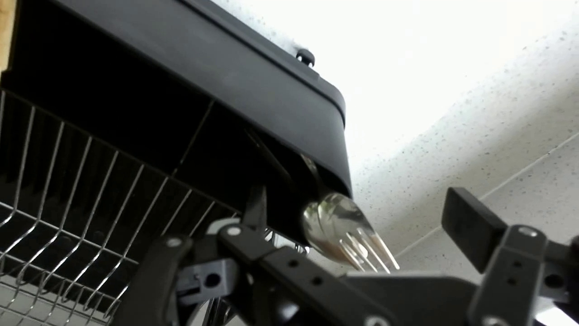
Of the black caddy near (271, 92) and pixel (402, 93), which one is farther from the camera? pixel (402, 93)
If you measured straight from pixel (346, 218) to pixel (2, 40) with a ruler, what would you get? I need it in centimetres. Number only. 18.7
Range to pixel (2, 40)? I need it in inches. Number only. 6.1
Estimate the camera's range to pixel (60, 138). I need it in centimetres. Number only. 30.8
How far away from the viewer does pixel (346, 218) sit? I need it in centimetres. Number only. 17.9
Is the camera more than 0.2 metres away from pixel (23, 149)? Yes
